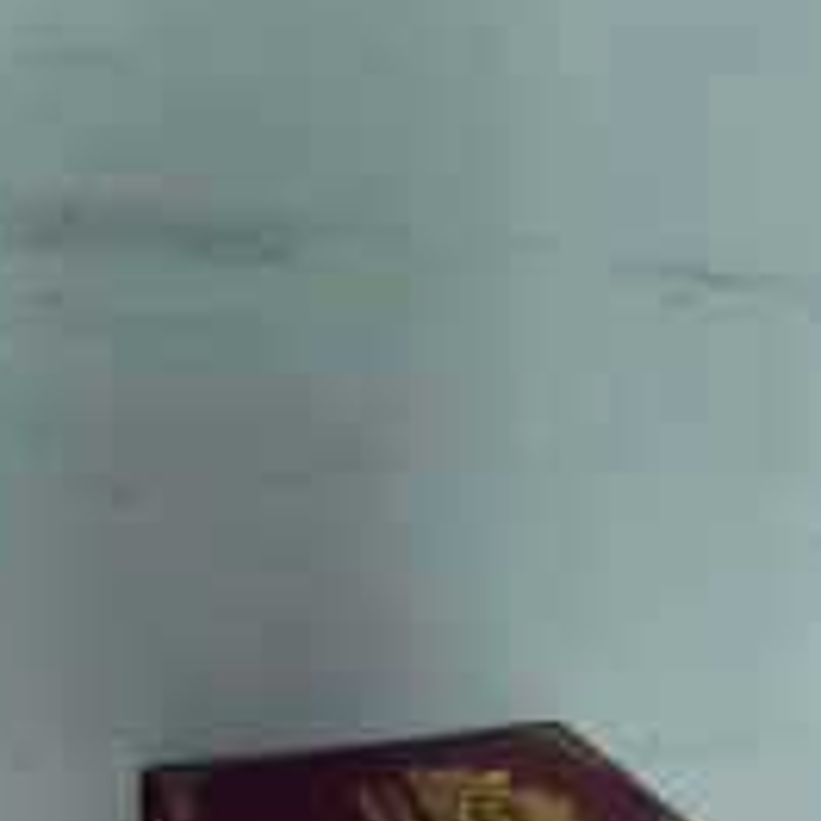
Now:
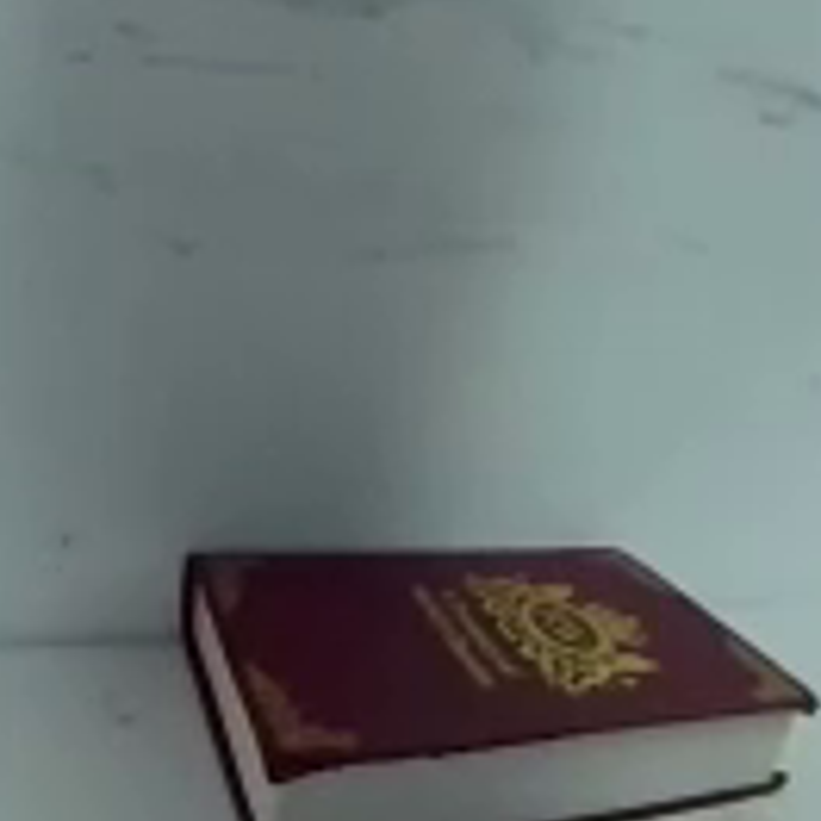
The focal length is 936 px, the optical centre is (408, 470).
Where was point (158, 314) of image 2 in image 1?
[98, 553]
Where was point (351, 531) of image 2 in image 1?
[298, 733]
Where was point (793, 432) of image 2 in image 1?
[717, 590]
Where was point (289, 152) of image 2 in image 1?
[209, 394]
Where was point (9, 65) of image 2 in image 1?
out of view
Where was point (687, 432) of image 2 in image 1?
[613, 604]
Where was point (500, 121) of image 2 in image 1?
[407, 343]
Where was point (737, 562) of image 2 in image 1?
[674, 717]
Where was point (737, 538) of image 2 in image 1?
[672, 694]
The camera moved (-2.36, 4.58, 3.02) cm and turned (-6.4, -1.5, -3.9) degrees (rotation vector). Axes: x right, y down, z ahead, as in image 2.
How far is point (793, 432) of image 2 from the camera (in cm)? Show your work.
Same point in image 1: (717, 590)
Lens distortion: too large to triangulate
Estimated depth ≈ 51.4 cm
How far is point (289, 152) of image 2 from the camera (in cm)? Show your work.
Same point in image 1: (209, 394)
Lens distortion: too large to triangulate
Estimated depth ≈ 36.7 cm
